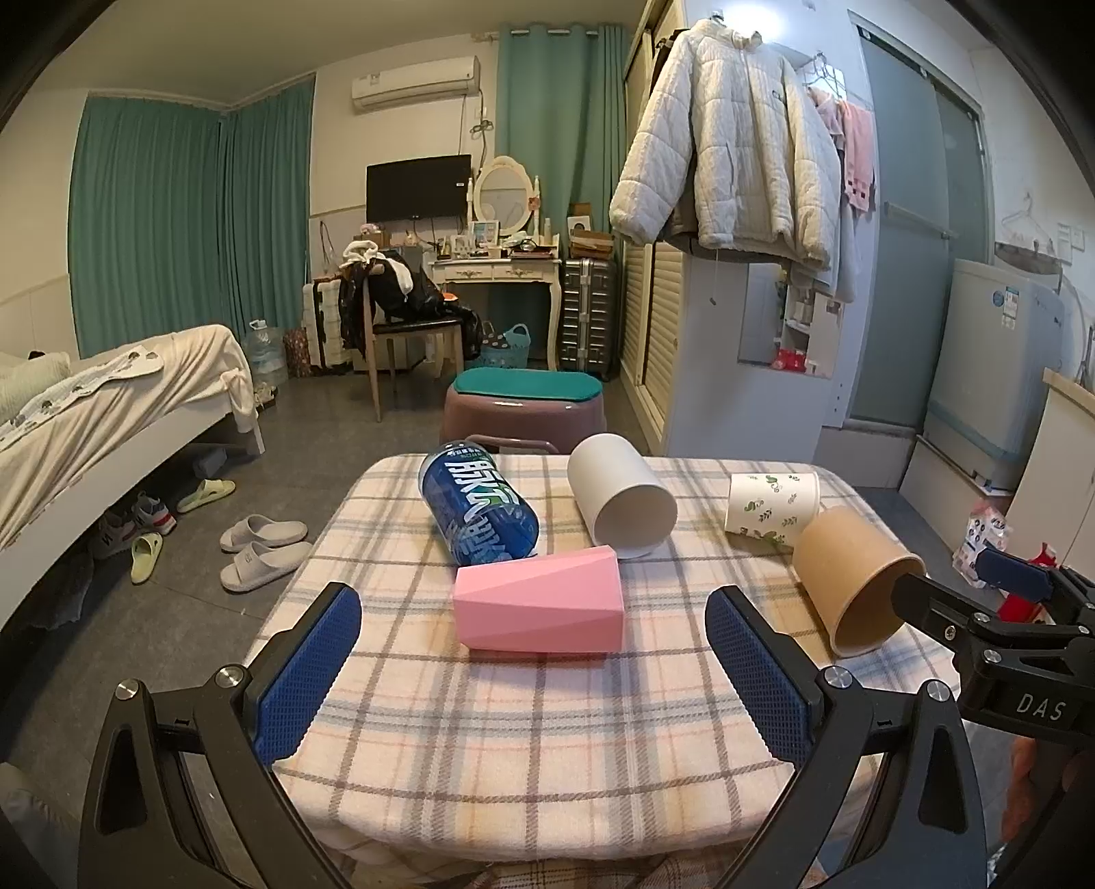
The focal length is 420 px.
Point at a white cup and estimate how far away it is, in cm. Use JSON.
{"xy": [629, 513], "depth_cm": 31.4}
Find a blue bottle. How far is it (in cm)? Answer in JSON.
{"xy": [484, 520], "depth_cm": 27.6}
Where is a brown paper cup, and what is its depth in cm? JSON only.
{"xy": [846, 563], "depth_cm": 21.7}
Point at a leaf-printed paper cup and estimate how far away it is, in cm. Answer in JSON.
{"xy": [770, 507], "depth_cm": 31.0}
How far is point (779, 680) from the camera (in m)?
0.067
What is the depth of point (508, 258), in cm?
211.5
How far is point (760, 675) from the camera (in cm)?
7.4
